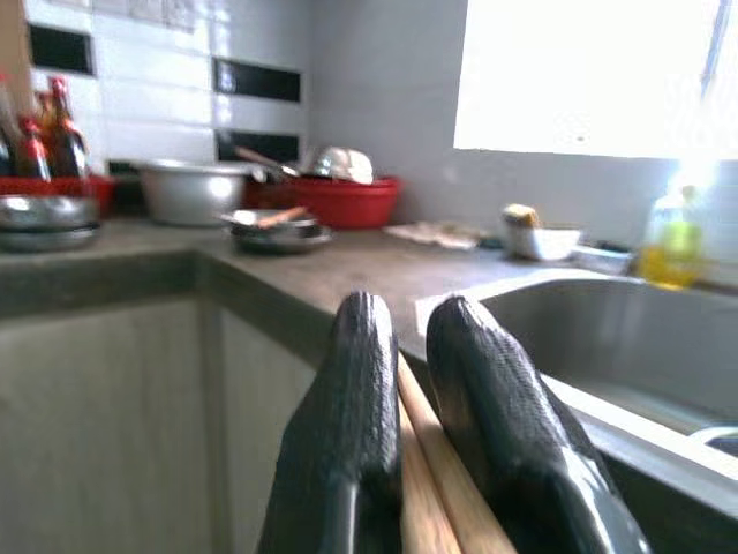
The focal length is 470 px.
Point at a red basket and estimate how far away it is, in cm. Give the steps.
Position in the image: (344, 204)
Edges: (297, 203), (395, 202)
Size in pixels = sqrt((395 - 297)^2 + (203 - 202)^2) = 98 px
True size: about 21.5 cm
Depth = focal length * true size / size in pixels = 470 * 21.5 / 98 = 103.1 cm
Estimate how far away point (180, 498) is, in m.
0.870
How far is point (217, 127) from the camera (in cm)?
129.6
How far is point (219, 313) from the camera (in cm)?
75.7
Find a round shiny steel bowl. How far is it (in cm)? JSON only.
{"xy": [75, 216], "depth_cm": 71.1}
